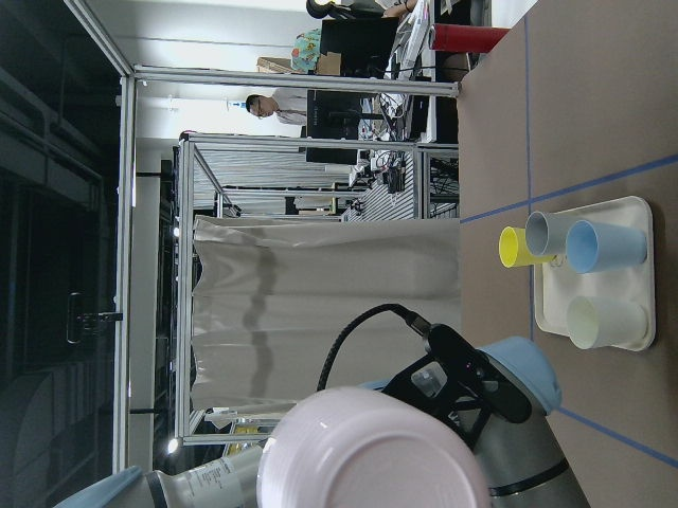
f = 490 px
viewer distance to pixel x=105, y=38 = 1090 mm
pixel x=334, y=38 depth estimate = 2087 mm
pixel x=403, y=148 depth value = 2034 mm
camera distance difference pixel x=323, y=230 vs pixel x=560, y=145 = 1030 mm
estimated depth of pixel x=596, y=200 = 798 mm
